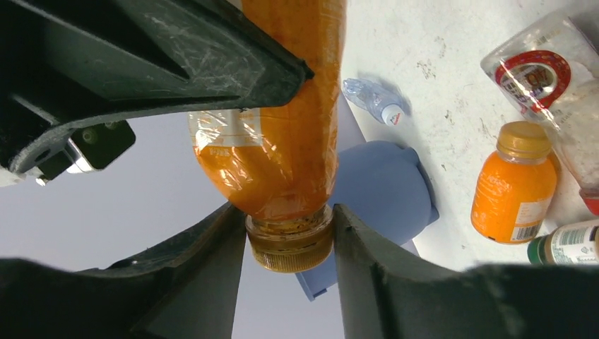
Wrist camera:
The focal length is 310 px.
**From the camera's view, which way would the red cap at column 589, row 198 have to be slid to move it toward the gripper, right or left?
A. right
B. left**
B. left

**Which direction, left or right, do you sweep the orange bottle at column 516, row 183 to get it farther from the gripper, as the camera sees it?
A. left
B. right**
B. right

